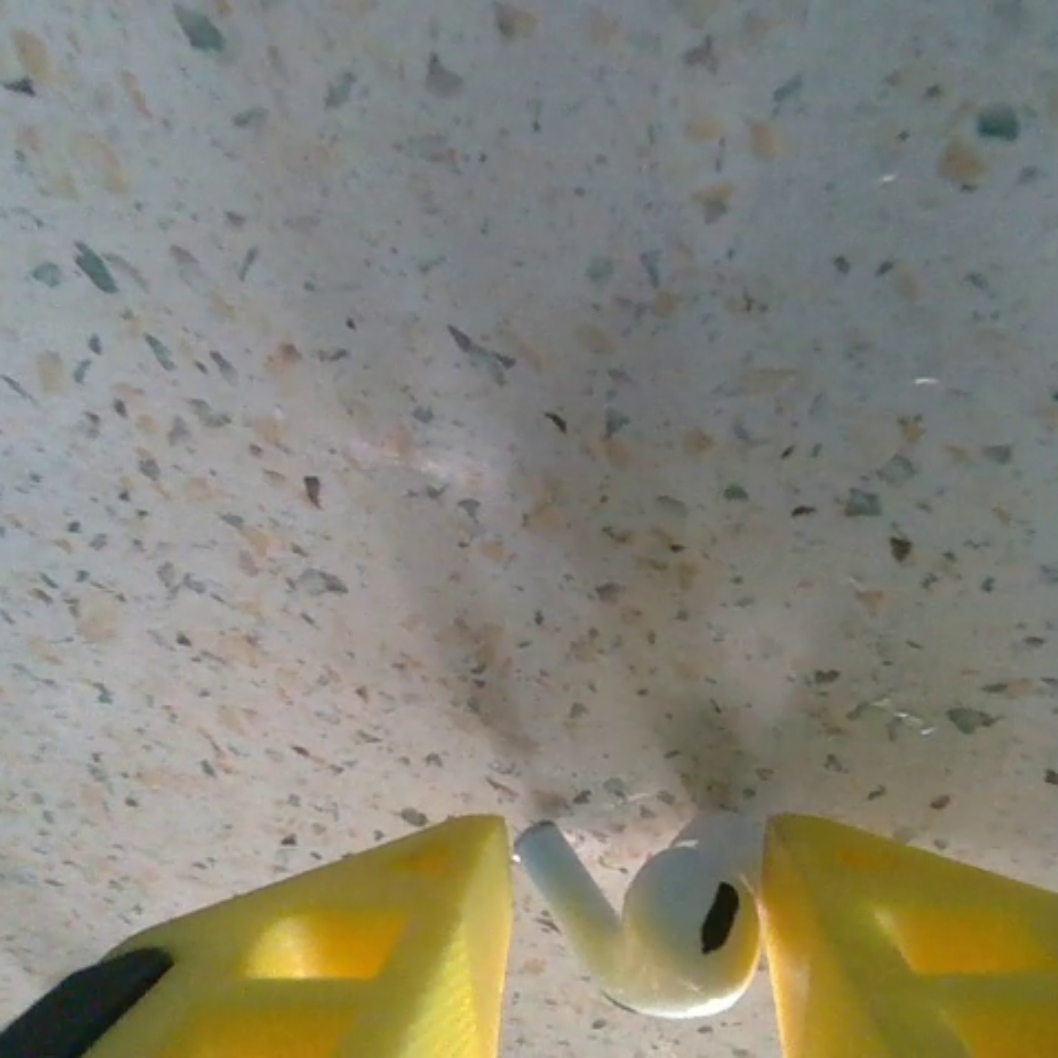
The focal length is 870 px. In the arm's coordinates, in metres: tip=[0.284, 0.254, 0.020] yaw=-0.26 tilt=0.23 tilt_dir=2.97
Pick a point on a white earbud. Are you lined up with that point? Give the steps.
White earbud: at (675, 926)
Going straight down, the gripper lands at: (635, 858)
Offset right in the picture ≈ 0.006 m
Offset up in the picture ≈ -0.002 m
Picture right, in the arm's axes = (cos(yaw), sin(yaw)) = (cos(-0.26), sin(-0.26)) = (0.966, -0.257)
Picture up, in the arm's axes = (-sin(yaw), cos(yaw)) = (0.257, 0.966)
Move = offset right · picture right + offset up · picture up = 0.006 · (0.966, -0.257) + (-0.002) · (0.257, 0.966) = (0.005, -0.003) m
Goal = tip + move = (0.284, 0.254) + (0.005, -0.003) = (0.289, 0.251) m
Distance to move = √(0.005² + (-0.003)²) = 0.006 m
Lined up (within 0.02 m)? 0.006 < 0.02, so yes
